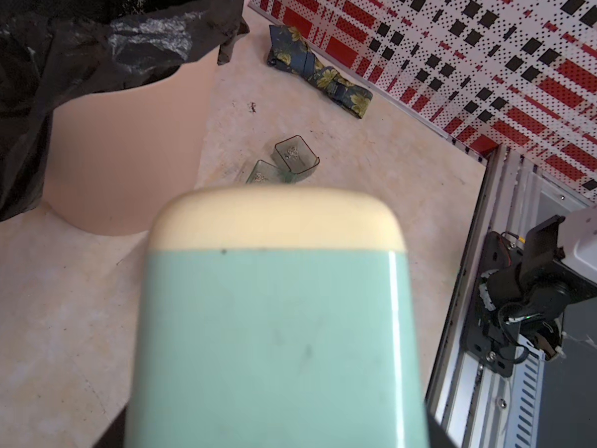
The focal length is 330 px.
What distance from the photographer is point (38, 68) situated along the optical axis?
0.150 metres

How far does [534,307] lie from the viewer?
45.9 cm

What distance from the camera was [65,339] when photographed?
1.126ft

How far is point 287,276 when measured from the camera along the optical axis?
6.3cm

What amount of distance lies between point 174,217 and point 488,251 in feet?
1.923

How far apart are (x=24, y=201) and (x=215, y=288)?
0.226 metres

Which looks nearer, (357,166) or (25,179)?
(25,179)

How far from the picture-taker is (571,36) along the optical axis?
52.2 centimetres

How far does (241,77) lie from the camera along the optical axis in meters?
0.560

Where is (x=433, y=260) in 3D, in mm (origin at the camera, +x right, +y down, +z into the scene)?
(202, 50, 534)

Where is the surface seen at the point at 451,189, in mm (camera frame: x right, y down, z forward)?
(264, -60, 608)

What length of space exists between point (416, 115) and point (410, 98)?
0.038m

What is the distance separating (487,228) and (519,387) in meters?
0.220

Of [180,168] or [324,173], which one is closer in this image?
[180,168]

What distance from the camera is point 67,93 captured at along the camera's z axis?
0.515 ft

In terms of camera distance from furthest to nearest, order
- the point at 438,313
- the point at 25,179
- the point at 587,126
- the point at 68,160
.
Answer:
the point at 587,126 → the point at 438,313 → the point at 68,160 → the point at 25,179

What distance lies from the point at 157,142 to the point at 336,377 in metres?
0.260

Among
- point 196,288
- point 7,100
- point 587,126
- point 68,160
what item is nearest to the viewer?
point 196,288

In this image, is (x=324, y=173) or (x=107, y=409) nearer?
(x=107, y=409)

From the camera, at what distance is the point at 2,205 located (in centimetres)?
21.1

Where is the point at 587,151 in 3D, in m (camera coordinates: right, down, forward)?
(0.517, -0.125, 0.637)

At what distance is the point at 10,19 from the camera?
0.457ft

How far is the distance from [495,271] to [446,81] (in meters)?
0.347
